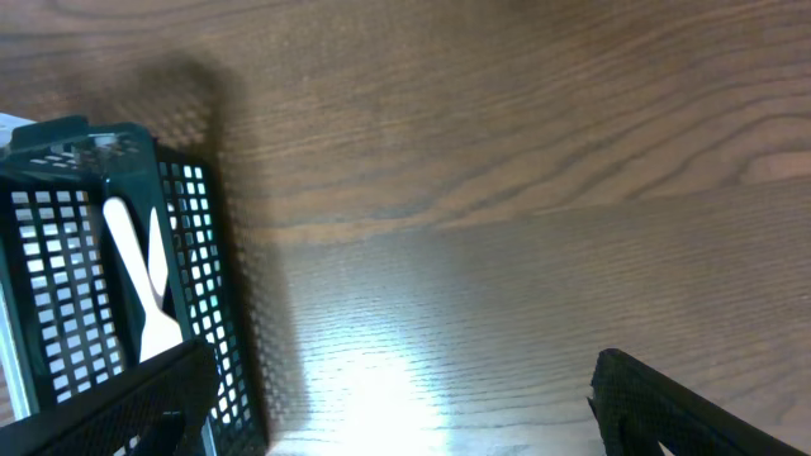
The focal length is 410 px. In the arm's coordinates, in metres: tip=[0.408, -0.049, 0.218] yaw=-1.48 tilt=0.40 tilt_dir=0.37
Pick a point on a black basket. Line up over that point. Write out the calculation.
Black basket: pixel (77, 164)
Where the gripper would land: (437, 257)
Error right in the picture ≈ -0.263 m
Error up in the picture ≈ 0.070 m
Picture right, in the arm's axes = (cos(yaw), sin(yaw)) = (cos(-1.48), sin(-1.48)) = (0.091, -0.996)
Picture up, in the arm's axes = (-sin(yaw), cos(yaw)) = (0.996, 0.091)
Move = error right · picture right + error up · picture up = -0.263 · (0.091, -0.996) + 0.070 · (0.996, 0.091) = (0.046, 0.268) m
Goal = tip + move = (0.408, -0.049) + (0.046, 0.268) = (0.454, 0.219) m
Length of the move = √(0.046² + 0.268²) = 0.272 m
Lined up before the move (within 0.02 m)? 0.272 ≥ 0.02, so no
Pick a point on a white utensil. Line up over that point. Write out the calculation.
White utensil: pixel (161, 336)
Where the gripper would land: (437, 257)
Error right in the picture ≈ -0.224 m
Error up in the picture ≈ -0.068 m
Picture right, in the arm's axes = (cos(yaw), sin(yaw)) = (cos(-1.48), sin(-1.48)) = (0.091, -0.996)
Picture up, in the arm's axes = (-sin(yaw), cos(yaw)) = (0.996, 0.091)
Move = error right · picture right + error up · picture up = -0.224 · (0.091, -0.996) + (-0.068) · (0.996, 0.091) = (-0.088, 0.217) m
Goal = tip + move = (0.408, -0.049) + (-0.088, 0.217) = (0.320, 0.168) m
Length of the move = √((-0.088)² + 0.217²) = 0.234 m
Lined up before the move (within 0.02 m)? 0.234 ≥ 0.02, so no
